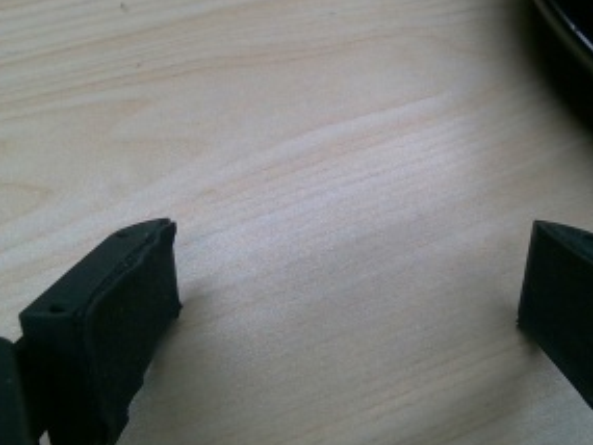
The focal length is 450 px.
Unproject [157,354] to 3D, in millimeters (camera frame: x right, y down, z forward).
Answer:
(-31, 29, 101)

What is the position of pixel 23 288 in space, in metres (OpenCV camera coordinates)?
(-0.065, 0.016, 0.109)

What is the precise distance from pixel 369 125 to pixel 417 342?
0.062 meters

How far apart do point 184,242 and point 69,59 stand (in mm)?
78

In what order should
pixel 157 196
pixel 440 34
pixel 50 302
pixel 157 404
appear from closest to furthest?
pixel 50 302 → pixel 157 404 → pixel 157 196 → pixel 440 34

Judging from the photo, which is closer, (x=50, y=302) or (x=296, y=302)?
(x=50, y=302)

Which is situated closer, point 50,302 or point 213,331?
point 50,302

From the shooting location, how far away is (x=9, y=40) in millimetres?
149

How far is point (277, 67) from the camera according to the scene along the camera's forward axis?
0.141 m

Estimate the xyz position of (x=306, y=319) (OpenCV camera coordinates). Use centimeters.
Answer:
(0.2, 2.2, 10.4)

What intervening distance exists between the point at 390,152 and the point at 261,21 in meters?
0.066

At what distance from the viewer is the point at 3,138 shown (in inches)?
5.14

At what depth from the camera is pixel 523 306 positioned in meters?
0.096

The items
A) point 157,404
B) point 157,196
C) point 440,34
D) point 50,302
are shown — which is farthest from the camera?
point 440,34

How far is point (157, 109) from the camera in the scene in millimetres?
134

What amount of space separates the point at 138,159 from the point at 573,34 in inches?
4.79

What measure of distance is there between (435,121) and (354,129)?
0.024m

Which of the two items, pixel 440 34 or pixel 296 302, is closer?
pixel 296 302

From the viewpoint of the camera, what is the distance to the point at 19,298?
0.108 metres

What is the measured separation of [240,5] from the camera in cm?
15.6

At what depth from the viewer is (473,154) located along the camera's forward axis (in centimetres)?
12.4

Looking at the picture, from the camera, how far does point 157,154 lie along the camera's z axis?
0.127 m

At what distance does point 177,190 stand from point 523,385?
0.313 feet
